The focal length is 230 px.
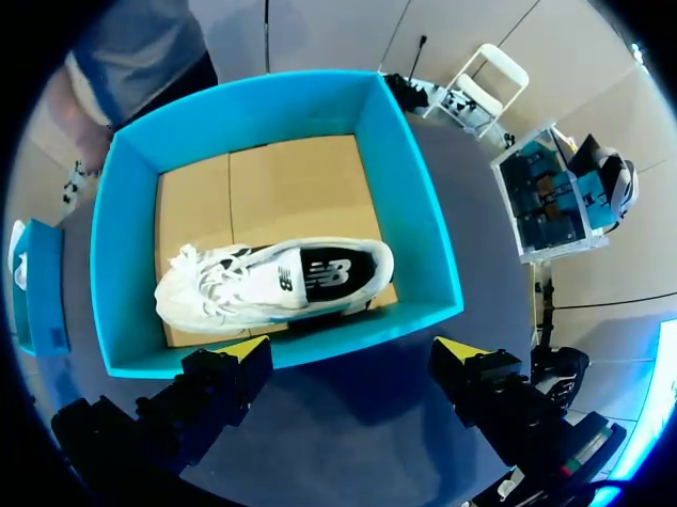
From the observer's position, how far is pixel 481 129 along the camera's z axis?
1.360 meters

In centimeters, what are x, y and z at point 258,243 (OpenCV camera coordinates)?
(-10.9, -1.3, 29.5)

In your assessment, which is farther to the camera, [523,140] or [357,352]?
[523,140]

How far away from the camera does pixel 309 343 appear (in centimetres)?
18.1

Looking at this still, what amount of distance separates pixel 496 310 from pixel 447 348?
0.355 m

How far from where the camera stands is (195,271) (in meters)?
0.193

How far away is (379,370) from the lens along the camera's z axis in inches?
11.36

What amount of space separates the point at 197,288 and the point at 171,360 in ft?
0.277

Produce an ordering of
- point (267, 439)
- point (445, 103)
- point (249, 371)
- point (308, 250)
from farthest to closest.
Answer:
point (445, 103) → point (267, 439) → point (308, 250) → point (249, 371)

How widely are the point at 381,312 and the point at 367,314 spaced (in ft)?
0.063

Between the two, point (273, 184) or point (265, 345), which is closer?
point (265, 345)

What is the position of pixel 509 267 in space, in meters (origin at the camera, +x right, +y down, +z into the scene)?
(0.348, 0.026, 0.361)

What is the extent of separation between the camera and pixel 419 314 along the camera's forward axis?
0.617 ft

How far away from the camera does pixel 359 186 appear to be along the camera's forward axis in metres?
0.332

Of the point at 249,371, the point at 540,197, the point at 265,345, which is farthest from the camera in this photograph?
the point at 540,197

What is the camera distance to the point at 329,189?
1.062ft

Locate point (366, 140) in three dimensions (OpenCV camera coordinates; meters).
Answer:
(0.040, -0.169, 0.304)

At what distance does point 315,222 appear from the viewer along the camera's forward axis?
312 millimetres

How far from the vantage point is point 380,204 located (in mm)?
304

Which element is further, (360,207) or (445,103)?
(445,103)

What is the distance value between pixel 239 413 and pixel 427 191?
216 millimetres

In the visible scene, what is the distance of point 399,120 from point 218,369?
258mm
